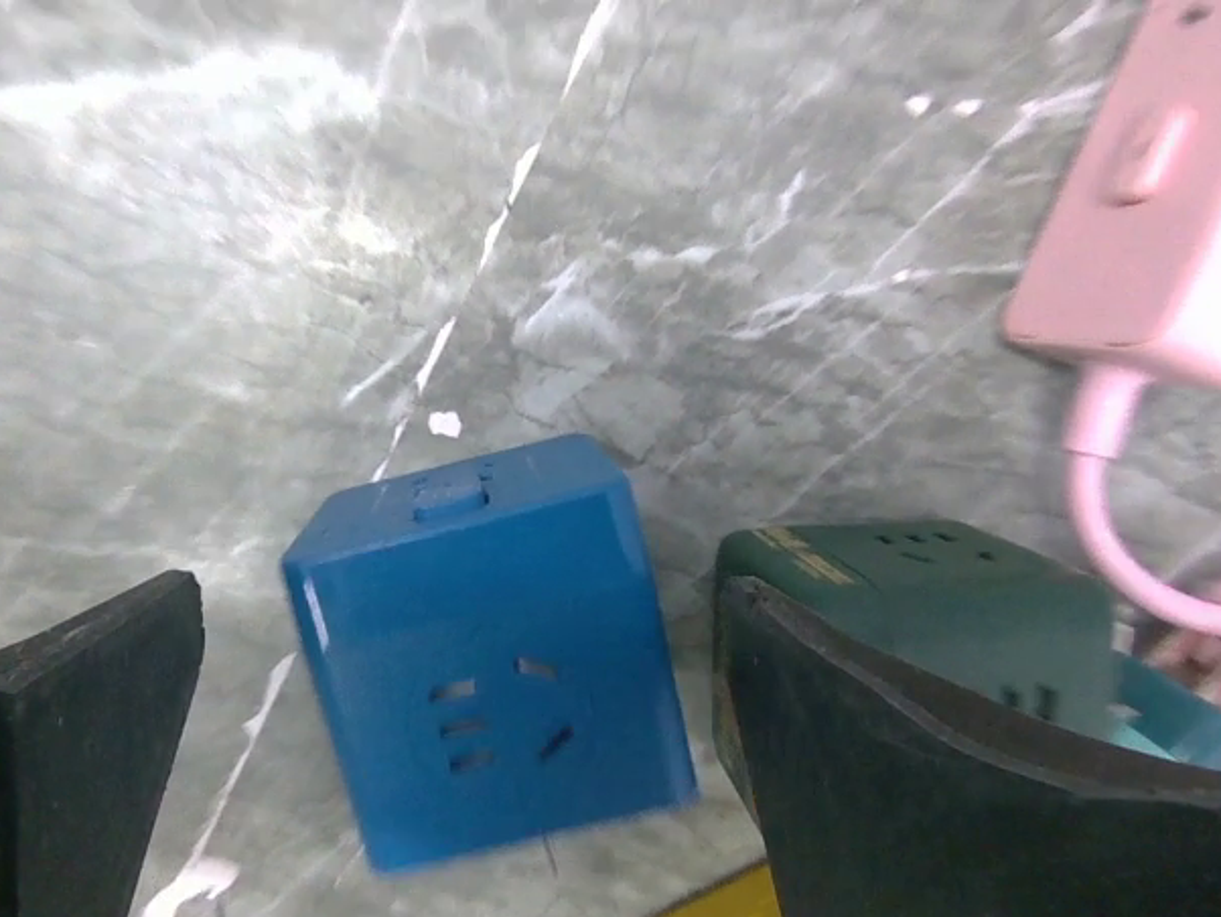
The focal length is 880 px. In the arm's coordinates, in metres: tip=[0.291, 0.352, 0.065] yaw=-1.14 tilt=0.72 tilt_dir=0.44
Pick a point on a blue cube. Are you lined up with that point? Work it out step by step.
Blue cube: pixel (467, 567)
Spot straight below the gripper: (458, 593)
Gap right in the picture ~ 0.002 m
Gap up in the picture ~ 0.007 m
Picture right, in the arm's axes = (cos(yaw), sin(yaw)) = (cos(-1.14), sin(-1.14)) = (0.418, -0.909)
Picture up, in the arm's axes = (-sin(yaw), cos(yaw)) = (0.909, 0.418)
Move = gap right * picture right + gap up * picture up = 0.002 * (0.418, -0.909) + 0.007 * (0.909, 0.418) = (0.007, 0.001) m
Target = tip + move = (0.291, 0.352) + (0.007, 0.001) = (0.298, 0.353) m
Distance to move = sqrt(0.007**2 + 0.001**2) = 0.007 m
Lined up (within 0.02 m)? 0.007 < 0.02, so yes
